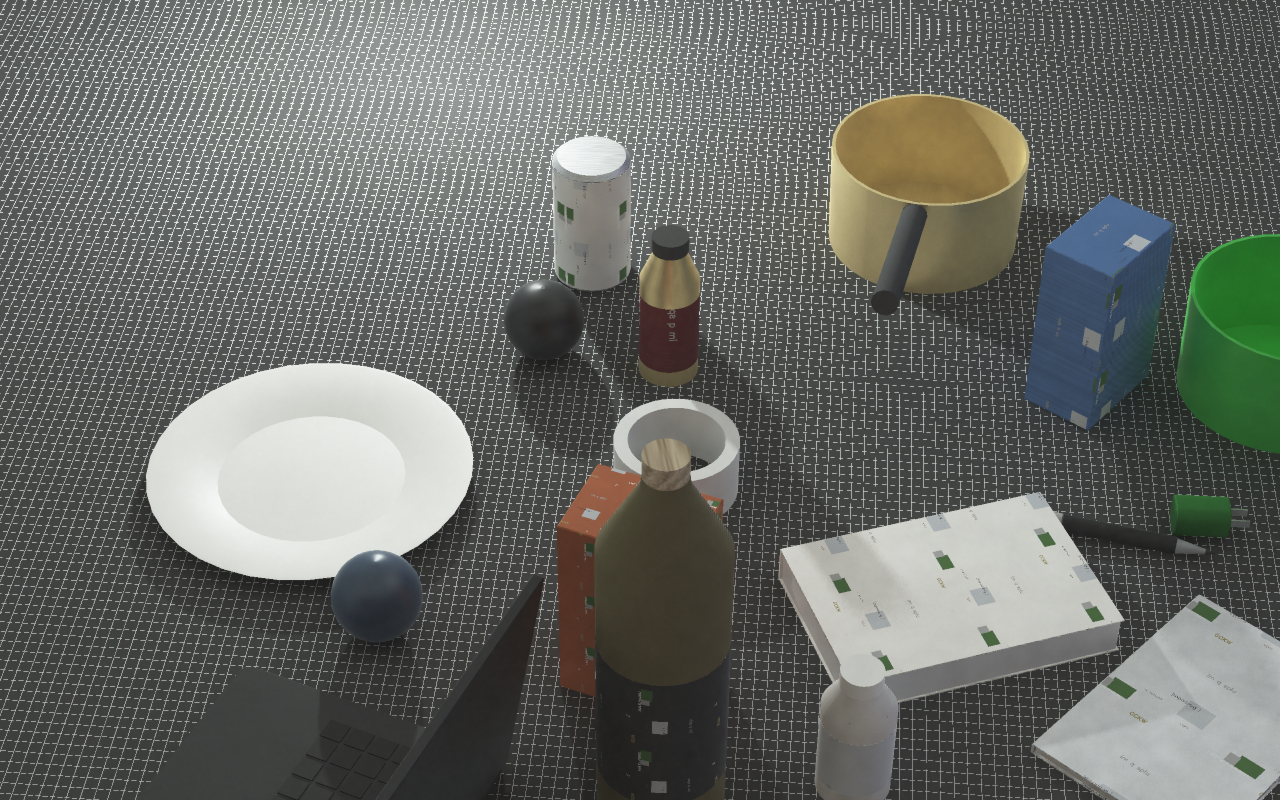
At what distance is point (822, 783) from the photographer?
1.667 metres

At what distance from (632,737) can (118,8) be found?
3.897ft

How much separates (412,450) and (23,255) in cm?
44.6

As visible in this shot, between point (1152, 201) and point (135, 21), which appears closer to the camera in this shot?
point (1152, 201)

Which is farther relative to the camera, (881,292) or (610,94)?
(610,94)

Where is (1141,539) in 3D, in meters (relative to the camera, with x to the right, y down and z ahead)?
(0.381, 0.106, 1.857)

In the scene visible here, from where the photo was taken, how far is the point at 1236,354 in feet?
6.270

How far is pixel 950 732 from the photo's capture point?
172.2 cm

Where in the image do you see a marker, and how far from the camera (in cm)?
(1128, 535), 186.0 cm

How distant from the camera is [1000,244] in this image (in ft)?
6.899

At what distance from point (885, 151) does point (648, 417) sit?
1.412ft

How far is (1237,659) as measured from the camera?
5.790 ft

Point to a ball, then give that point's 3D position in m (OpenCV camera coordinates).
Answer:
(376,596), at (-0.188, 0.140, 1.741)

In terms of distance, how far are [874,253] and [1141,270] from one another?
26.9 cm

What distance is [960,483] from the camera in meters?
1.921

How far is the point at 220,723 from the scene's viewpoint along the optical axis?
1.708 m

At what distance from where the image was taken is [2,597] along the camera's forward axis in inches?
71.59

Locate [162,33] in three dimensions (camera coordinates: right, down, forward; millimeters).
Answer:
(-473, -363, 2421)

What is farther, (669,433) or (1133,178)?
(1133,178)
